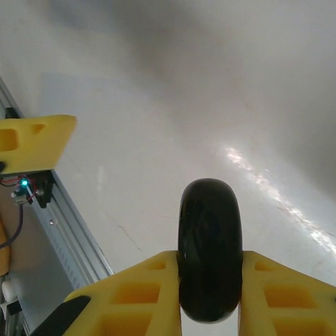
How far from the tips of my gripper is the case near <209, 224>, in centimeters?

~2.0 cm.

